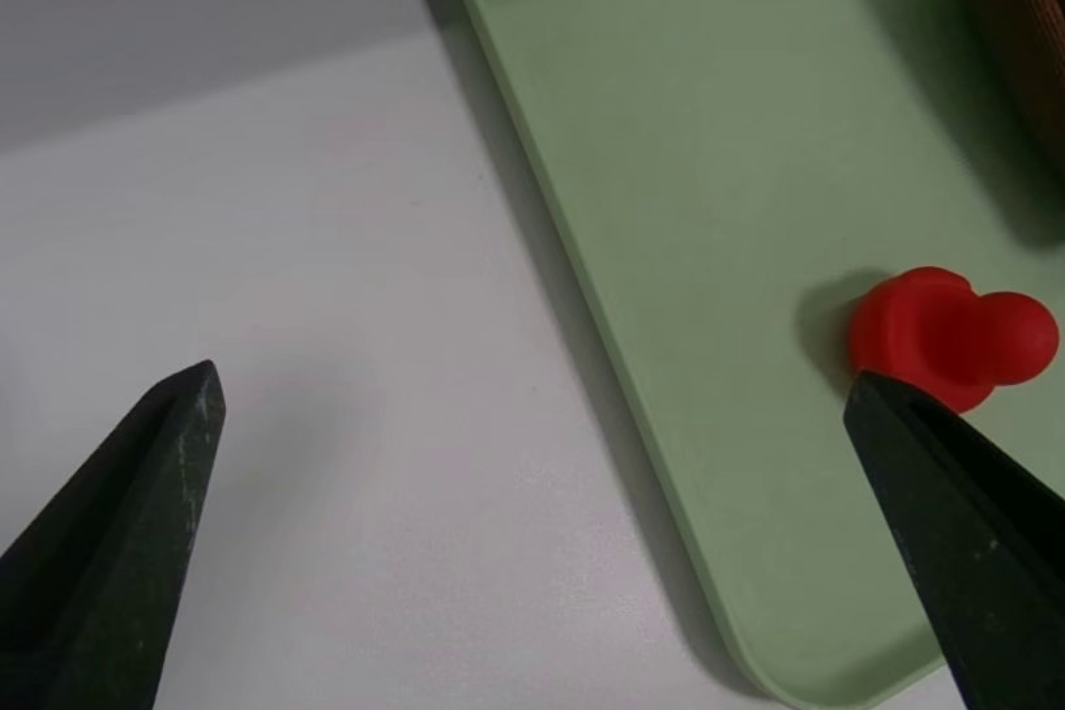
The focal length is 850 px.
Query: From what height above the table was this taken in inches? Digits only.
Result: 8.8
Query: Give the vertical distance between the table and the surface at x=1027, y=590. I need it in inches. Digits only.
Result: 6.1
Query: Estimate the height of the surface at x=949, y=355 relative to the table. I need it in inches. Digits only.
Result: 1.1
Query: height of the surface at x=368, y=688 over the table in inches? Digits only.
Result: 0.0
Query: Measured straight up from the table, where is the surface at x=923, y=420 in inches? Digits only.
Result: 5.3
